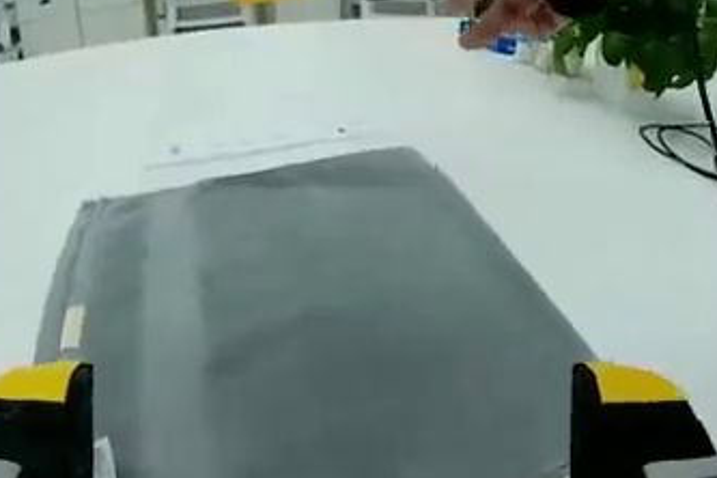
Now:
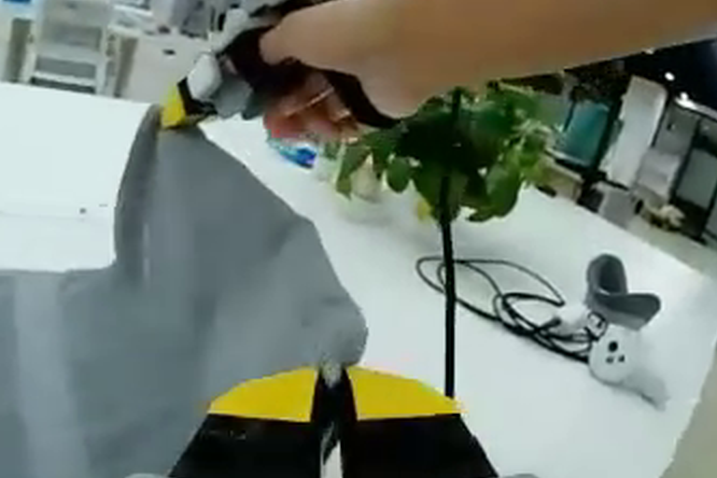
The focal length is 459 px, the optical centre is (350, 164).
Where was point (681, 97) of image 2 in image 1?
out of view
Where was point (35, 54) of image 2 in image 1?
[174, 6]
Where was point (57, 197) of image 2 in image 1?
[303, 122]
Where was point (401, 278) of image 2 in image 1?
[634, 147]
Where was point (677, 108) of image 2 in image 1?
out of view
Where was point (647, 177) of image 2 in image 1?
out of view
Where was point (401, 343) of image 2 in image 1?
[658, 205]
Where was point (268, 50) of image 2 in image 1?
moved
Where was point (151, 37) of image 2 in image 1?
out of view
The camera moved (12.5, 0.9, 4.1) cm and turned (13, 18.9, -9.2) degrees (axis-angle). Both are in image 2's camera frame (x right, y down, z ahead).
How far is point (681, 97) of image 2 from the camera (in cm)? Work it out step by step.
Match in image 1: out of view, so can't triangulate
Depth by eye ~ 522.4 cm
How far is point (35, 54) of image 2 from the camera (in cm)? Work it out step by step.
Match in image 1: (174, 6)
Lens distortion: too large to triangulate
Depth by eye ~ 209.1 cm
